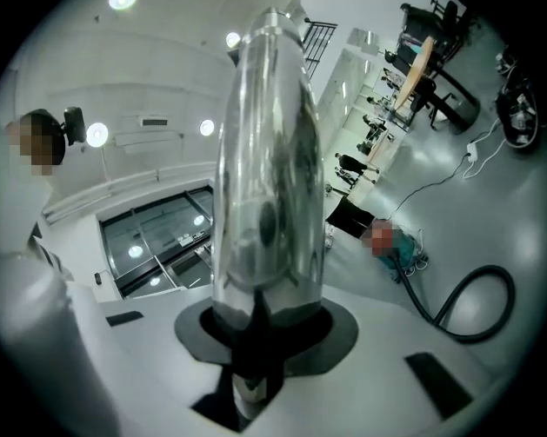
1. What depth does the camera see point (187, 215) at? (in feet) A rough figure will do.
Approximately 11 ft.
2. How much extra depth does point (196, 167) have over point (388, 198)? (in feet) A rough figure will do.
Approximately 6 ft.
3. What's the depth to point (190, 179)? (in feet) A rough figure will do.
Approximately 12 ft.
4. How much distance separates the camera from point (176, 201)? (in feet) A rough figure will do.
Approximately 11 ft.
